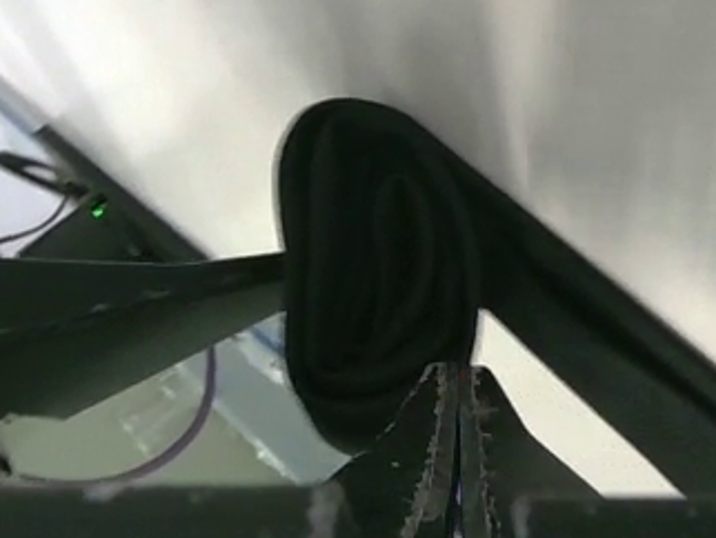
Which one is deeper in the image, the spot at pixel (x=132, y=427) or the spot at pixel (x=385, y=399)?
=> the spot at pixel (x=132, y=427)
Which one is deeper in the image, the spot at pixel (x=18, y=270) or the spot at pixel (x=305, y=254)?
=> the spot at pixel (x=305, y=254)
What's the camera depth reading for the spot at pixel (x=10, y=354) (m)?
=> roughly 0.163 m
